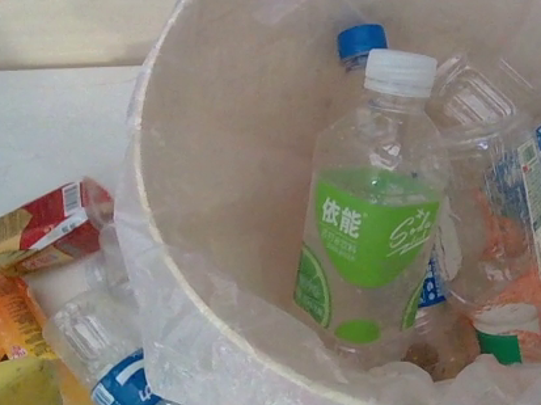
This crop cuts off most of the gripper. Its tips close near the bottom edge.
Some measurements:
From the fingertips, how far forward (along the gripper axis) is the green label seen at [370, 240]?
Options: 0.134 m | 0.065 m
0.134 m
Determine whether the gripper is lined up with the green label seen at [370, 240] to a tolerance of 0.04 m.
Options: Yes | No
No
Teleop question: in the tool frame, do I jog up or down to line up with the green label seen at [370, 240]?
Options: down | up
down
